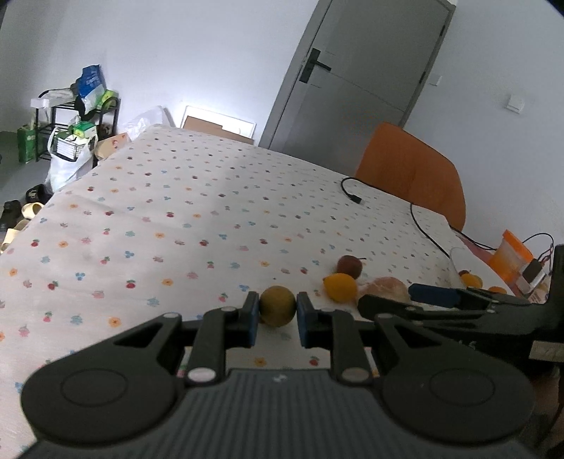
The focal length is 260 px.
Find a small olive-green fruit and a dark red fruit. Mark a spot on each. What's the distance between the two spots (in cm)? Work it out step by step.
Small olive-green fruit: at (277, 304), depth ≈ 14.3 cm
Dark red fruit: at (349, 266), depth ≈ 23.8 cm
Difference across the image ≈ 6.7 cm
Depth difference = 23.8 - 14.3 = 9.5 cm
Total distance = sqrt(difference across the image^2 + depth difference^2) = sqrt(6.7^2 + 9.5^2) = 11.6 cm
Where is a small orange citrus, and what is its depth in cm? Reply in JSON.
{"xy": [340, 287], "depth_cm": 20.9}
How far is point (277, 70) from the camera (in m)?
1.374
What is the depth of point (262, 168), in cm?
39.3
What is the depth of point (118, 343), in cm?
6.9
